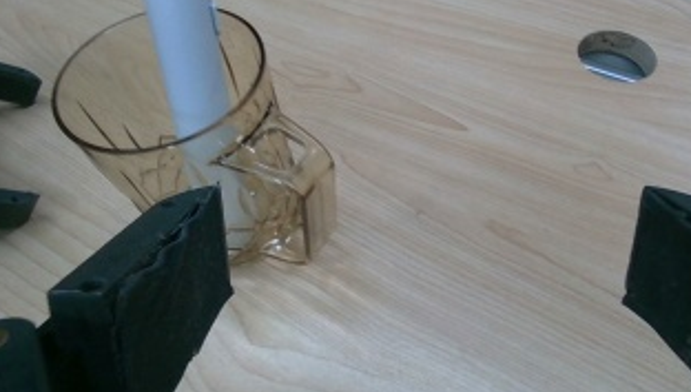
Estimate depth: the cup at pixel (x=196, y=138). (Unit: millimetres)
162 millimeters.
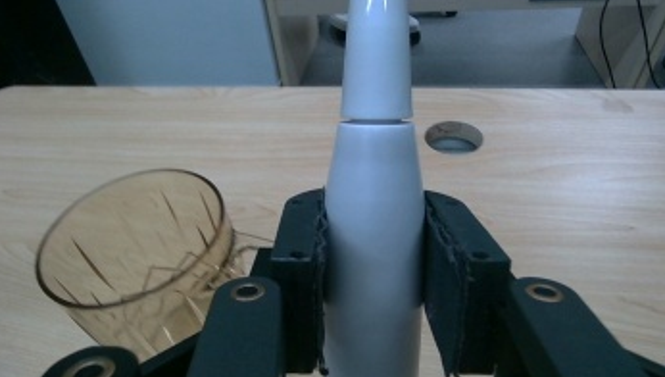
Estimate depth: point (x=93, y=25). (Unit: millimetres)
1417 millimeters.
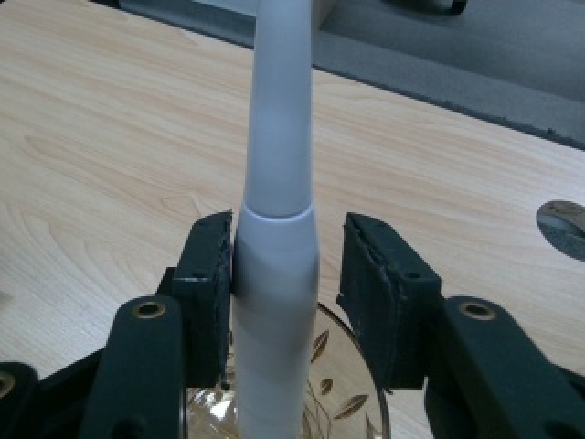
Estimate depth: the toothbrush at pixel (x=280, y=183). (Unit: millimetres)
83 millimeters.
